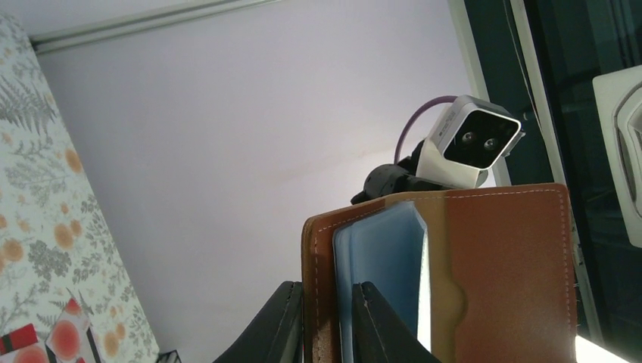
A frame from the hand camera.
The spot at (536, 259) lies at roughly fifteen centimetres from the camera.
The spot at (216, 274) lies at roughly seventy-eight centimetres from the camera.
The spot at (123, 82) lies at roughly seventy-one centimetres from the camera.
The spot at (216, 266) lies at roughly seventy-eight centimetres from the camera.
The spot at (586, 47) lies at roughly one hundred eighty-one centimetres from the camera.
